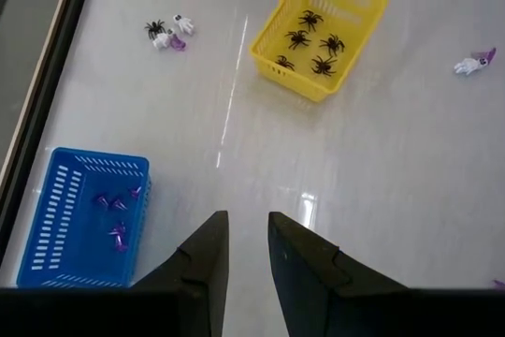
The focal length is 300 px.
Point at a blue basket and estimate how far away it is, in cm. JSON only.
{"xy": [74, 257], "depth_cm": 35.8}
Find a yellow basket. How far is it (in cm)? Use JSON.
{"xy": [351, 15], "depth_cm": 39.8}
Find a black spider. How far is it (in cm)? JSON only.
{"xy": [332, 43], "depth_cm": 40.5}
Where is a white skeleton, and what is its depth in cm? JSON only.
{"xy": [182, 21], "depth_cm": 42.2}
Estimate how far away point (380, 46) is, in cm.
40.3
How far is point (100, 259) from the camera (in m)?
0.357
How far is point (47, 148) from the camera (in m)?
0.401
